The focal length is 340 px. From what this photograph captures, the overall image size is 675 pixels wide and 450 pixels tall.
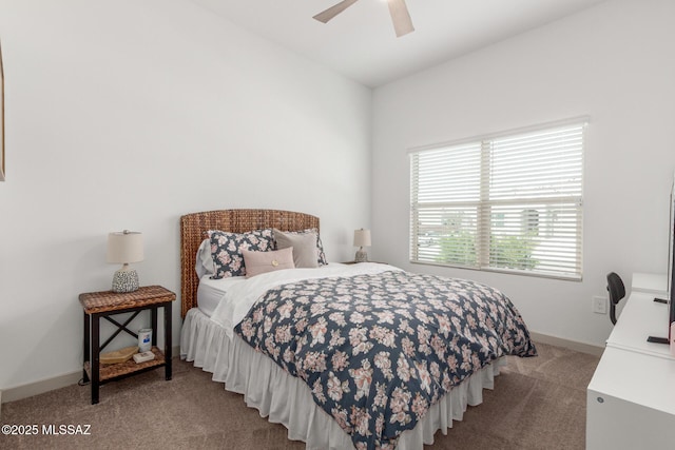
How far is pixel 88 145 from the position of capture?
2416 millimetres

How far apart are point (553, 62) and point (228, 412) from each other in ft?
12.7

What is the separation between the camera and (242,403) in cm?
213

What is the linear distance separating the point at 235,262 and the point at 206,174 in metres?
0.87

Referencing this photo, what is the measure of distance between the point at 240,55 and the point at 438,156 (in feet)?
7.89

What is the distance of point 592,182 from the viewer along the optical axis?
2.95 metres

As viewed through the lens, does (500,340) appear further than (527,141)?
No

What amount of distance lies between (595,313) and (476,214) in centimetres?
137

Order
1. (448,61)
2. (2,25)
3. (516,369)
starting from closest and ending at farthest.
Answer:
(2,25) < (516,369) < (448,61)

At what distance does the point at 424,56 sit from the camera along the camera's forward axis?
3.78 metres

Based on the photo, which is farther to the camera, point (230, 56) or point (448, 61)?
point (448, 61)

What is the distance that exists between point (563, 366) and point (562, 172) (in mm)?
1682

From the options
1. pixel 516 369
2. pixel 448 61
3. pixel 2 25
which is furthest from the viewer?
pixel 448 61

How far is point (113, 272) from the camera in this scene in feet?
8.30

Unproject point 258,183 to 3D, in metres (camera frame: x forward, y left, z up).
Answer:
(3.46, 0.80, 0.42)

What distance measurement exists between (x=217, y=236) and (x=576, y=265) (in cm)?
317

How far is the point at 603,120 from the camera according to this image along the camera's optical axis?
2.88 meters

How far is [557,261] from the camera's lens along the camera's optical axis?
10.4 ft

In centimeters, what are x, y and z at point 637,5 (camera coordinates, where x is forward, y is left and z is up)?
(273, -240, 175)

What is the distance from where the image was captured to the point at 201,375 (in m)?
2.51

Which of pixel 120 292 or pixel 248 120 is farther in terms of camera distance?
pixel 248 120

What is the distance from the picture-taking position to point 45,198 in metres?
2.25

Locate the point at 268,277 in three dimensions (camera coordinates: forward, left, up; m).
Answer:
(2.50, 0.51, -0.39)
